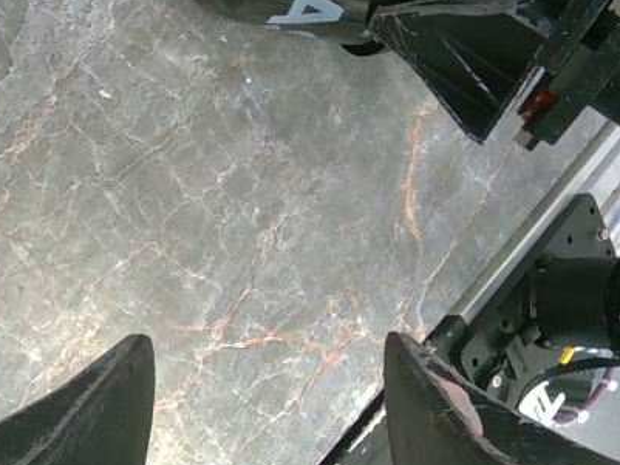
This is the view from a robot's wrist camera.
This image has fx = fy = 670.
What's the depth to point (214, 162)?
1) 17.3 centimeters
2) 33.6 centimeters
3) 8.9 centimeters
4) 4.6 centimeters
2)
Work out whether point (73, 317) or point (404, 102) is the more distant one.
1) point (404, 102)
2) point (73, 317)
1)
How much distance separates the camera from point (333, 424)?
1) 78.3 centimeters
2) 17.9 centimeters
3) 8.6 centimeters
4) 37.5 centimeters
4)
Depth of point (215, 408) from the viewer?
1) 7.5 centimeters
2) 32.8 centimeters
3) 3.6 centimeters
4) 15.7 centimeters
2)
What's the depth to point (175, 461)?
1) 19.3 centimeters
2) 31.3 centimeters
2)
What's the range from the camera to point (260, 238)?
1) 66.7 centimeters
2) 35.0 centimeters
2)
